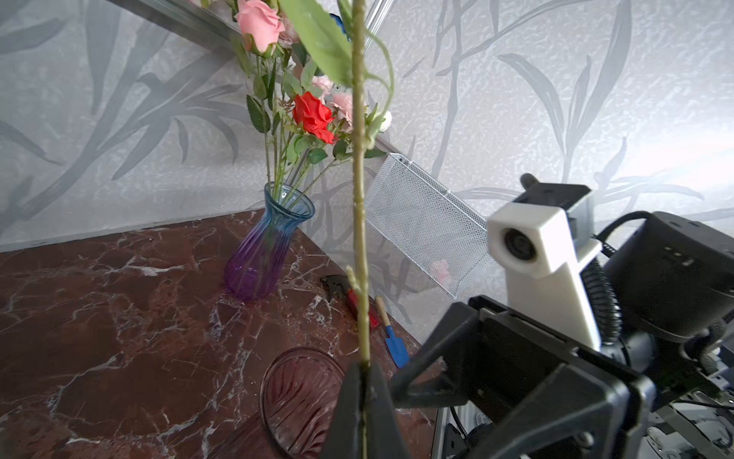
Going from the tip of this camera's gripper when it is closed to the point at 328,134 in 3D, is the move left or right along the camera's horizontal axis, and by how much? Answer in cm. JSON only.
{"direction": "left", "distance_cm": 6.2}

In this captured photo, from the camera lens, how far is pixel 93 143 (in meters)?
0.401

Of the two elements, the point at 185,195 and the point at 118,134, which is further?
the point at 185,195

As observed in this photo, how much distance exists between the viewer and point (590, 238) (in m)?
0.138

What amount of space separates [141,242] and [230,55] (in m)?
0.374

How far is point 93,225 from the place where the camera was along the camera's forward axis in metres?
0.465

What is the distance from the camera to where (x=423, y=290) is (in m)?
0.793

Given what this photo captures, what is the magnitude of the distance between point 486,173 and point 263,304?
62.2 cm

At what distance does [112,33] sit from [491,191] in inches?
30.22

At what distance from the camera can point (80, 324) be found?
1.157ft

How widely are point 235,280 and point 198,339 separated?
117mm

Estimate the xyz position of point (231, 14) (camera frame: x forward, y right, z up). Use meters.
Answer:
(0.413, -0.216, 0.321)

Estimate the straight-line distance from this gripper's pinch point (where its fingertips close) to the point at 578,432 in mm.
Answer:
101

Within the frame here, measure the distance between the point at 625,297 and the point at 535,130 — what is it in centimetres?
57.8

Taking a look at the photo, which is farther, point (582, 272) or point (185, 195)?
point (185, 195)

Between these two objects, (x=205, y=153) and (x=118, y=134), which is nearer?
(x=118, y=134)

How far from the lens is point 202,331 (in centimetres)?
43.6

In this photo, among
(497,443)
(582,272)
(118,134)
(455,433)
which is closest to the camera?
(497,443)

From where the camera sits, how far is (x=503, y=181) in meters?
0.666

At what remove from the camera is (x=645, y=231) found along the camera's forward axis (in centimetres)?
16.5

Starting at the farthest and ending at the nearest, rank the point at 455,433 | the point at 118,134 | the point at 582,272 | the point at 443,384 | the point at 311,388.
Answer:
the point at 455,433, the point at 118,134, the point at 311,388, the point at 443,384, the point at 582,272

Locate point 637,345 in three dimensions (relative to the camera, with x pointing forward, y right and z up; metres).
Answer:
(0.178, 0.189, -0.075)

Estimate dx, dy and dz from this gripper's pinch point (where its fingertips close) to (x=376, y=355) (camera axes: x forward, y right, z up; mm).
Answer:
(533, 28, -239)

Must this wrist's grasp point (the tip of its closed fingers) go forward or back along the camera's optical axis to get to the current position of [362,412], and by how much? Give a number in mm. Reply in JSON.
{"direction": "back", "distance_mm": 23}

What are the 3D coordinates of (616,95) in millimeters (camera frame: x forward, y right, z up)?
(559, 546, 270)

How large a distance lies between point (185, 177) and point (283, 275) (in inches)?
11.81

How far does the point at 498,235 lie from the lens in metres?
0.146
